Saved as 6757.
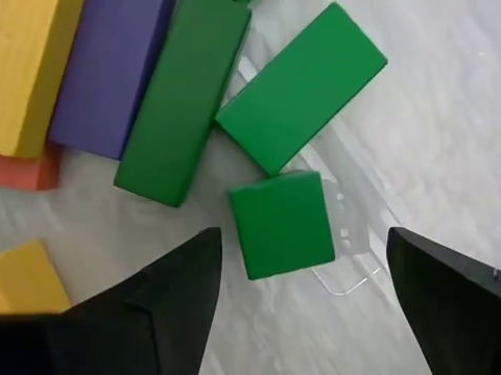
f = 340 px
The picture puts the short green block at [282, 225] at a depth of 12.0 centimeters.
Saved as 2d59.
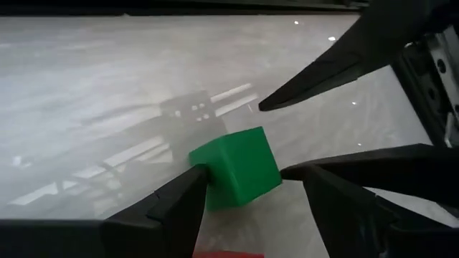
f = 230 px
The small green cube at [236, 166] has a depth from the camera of 9.6 centimeters.
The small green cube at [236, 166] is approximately 3.1 centimeters in width.
